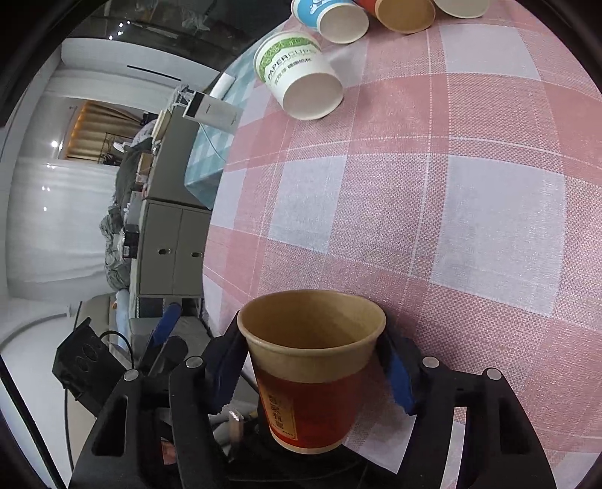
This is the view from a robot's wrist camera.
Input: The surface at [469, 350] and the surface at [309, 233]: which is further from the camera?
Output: The surface at [309, 233]
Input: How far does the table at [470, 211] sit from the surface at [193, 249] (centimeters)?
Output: 111.1 centimeters
